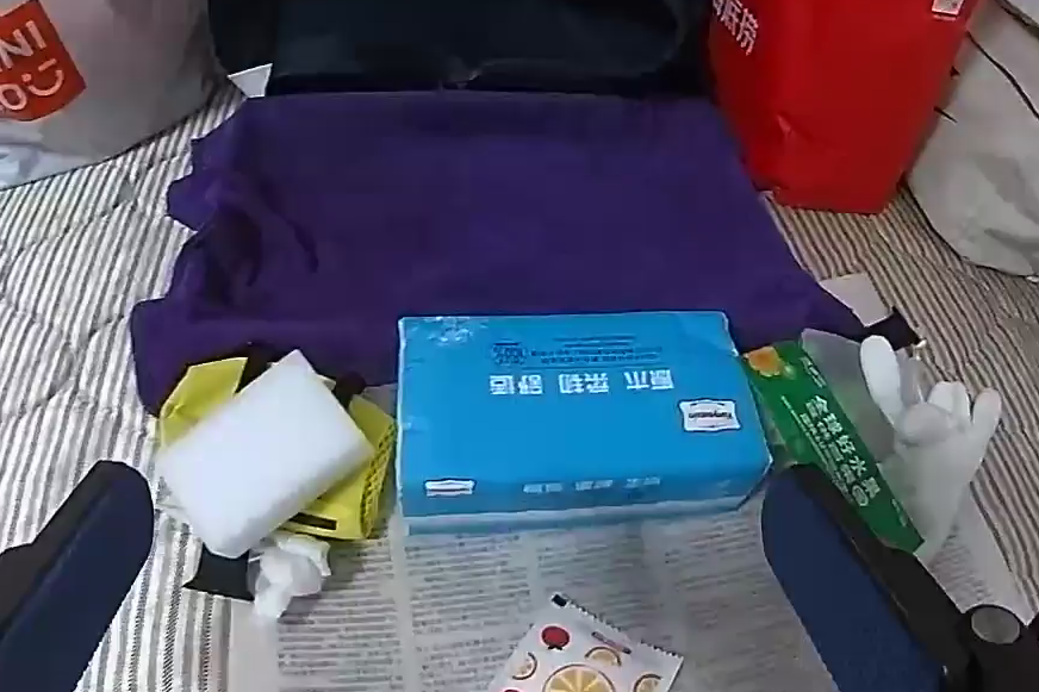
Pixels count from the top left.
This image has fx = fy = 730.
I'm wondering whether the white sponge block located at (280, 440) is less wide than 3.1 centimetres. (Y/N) N
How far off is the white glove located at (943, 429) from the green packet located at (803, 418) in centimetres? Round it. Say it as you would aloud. nine centimetres
